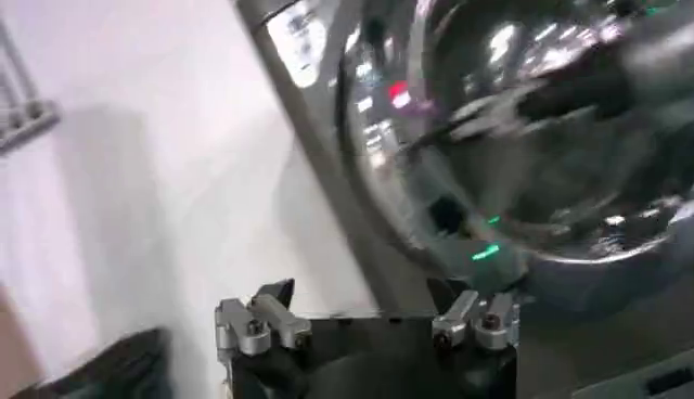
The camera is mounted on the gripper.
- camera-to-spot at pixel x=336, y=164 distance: 575mm.
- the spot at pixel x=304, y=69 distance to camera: 559mm.
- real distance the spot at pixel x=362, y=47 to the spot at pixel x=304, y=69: 99mm.
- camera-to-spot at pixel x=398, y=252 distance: 577mm.
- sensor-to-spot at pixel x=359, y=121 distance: 545mm.
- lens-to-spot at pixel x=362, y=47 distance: 526mm.
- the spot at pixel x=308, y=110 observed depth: 570mm.
